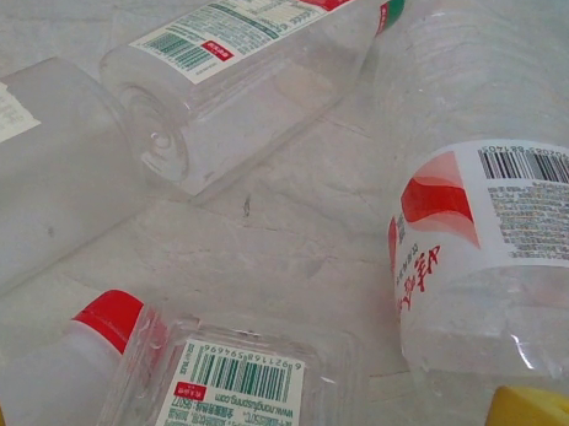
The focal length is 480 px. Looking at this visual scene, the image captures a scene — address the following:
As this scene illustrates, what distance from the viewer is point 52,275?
0.181 metres

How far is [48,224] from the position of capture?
0.171m

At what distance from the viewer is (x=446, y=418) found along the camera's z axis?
0.156 metres

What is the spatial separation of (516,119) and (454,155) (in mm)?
28

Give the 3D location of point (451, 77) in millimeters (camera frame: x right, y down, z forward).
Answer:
(63, -51, 190)

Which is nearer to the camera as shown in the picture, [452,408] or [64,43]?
[452,408]

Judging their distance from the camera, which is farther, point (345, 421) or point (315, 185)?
point (315, 185)

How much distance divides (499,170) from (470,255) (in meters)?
0.032

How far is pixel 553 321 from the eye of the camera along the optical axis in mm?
124

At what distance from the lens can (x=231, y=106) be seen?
0.644 feet

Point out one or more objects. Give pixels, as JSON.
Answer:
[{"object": "flattened red-capped bottle", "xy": [211, 424]}]

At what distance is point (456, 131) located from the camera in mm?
164

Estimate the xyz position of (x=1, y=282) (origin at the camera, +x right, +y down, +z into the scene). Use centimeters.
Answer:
(-10.5, 2.6, 17.0)

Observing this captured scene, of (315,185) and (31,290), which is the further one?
(315,185)

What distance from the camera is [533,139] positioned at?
6.16 inches

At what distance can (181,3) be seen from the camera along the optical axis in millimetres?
348

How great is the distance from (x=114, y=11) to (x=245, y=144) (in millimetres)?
186

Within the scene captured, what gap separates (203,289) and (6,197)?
7.6 centimetres
